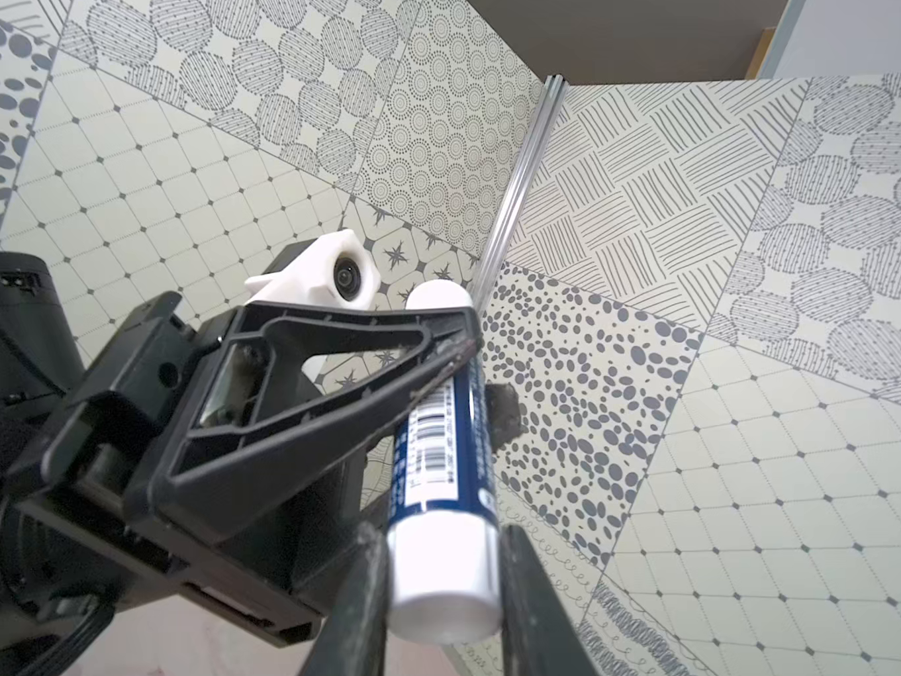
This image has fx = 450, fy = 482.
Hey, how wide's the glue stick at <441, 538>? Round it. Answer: The glue stick at <441, 538>: about 0.02 metres.
